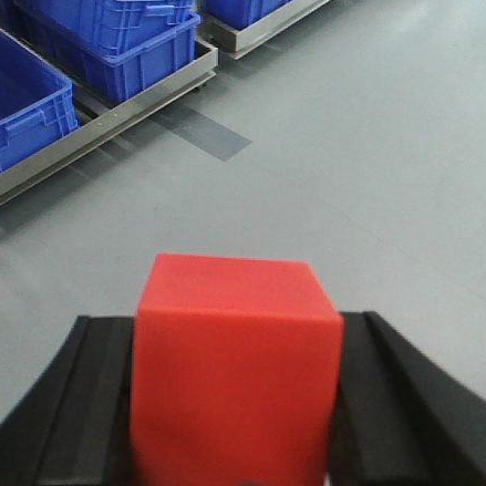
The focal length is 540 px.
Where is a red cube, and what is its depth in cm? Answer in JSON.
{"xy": [238, 339], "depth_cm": 9.7}
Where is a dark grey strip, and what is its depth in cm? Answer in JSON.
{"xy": [204, 132], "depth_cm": 181.9}
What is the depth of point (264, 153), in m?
1.71
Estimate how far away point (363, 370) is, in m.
0.10
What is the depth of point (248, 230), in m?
1.47
